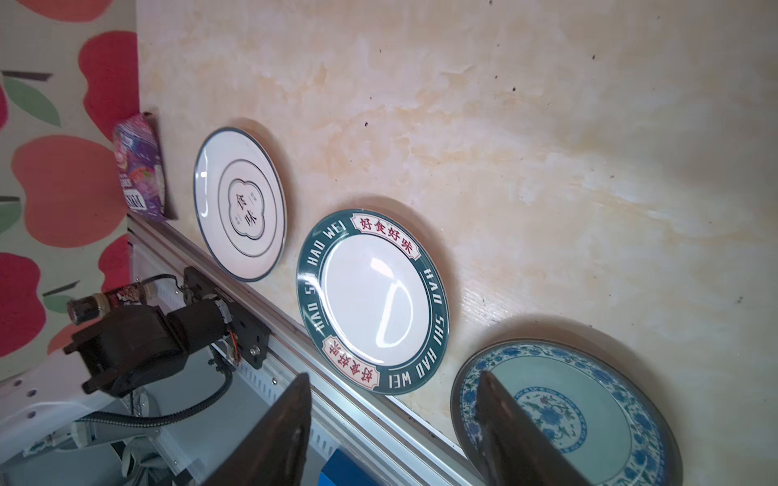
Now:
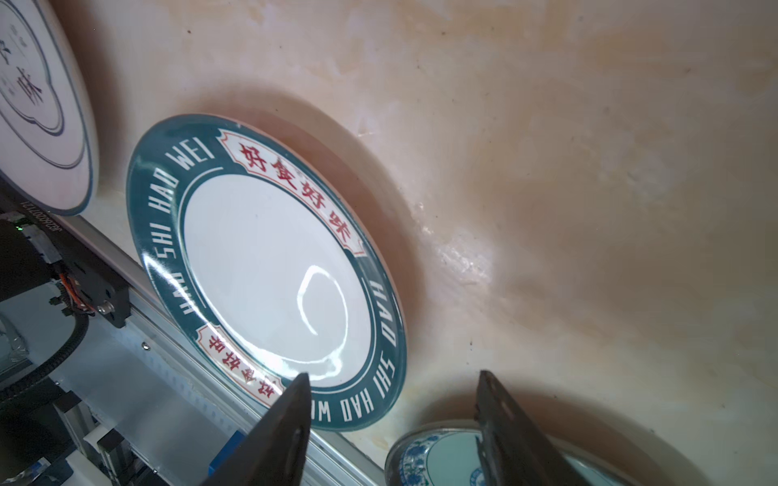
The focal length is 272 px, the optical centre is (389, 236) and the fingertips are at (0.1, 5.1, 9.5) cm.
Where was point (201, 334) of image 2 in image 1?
[325, 344]
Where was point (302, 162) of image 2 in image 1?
[389, 218]
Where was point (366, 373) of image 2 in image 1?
[429, 339]
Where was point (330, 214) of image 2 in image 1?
[402, 241]
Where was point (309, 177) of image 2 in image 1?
[392, 224]
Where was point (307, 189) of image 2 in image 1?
[391, 231]
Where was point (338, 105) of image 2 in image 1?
[401, 195]
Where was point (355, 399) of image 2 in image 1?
[425, 359]
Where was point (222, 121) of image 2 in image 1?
[353, 209]
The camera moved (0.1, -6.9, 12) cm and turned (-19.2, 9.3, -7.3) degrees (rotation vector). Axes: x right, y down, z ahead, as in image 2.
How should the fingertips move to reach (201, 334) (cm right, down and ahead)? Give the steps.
Same point in image 1: (325, 344)
Lens distortion: small
With the camera's turn undone = (325, 344) rotated by (19.2, -9.3, 7.3) degrees = (274, 239)
Parallax in y = 239 - 334 = -95 px
Pixels from centre = 239 - 236 = 3 px
Depth = (focal length * move down - pixels from centre * move ahead) / parallax = (272 * (-6.9) - 3 * 12) / (-95) = (-1876.8 - 36) / (-95) = -1912.8 / (-95) = 20.1 cm
Right of the camera ≈ -13.9 cm
Down from the camera ≈ 6.8 cm
Offset = (right, down, depth) - fingertips = (-13.9, 6.8, 20.1) - (0.1, 5.1, 9.5) = (-14.0, 1.7, 10.6) cm
Would the fingertips close on that exact spot? no
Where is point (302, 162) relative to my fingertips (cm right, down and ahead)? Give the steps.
Same point in image 1: (389, 218)
Lens distortion: small
With the camera's turn undone = (389, 218) rotated by (19.2, -9.3, 7.3) degrees = (351, 117)
Parallax in x = 351 - 302 = 49 px
Pixels from centre = 351 - 389 = -38 px
Depth = (focal length * move right - pixels from centre * move ahead) / parallax = (272 * 0.1 - (-38) * 12) / 49 = (27.2 - (-456)) / 49 = 483.2 / 49 = 9.9 cm
Right of the camera ≈ -3.2 cm
Down from the camera ≈ -2.5 cm
Offset = (right, down, depth) - fingertips = (-3.2, -2.5, 9.9) - (0.1, 5.1, 9.5) = (-3.3, -7.6, 0.4) cm
Would the fingertips close on that exact spot? no
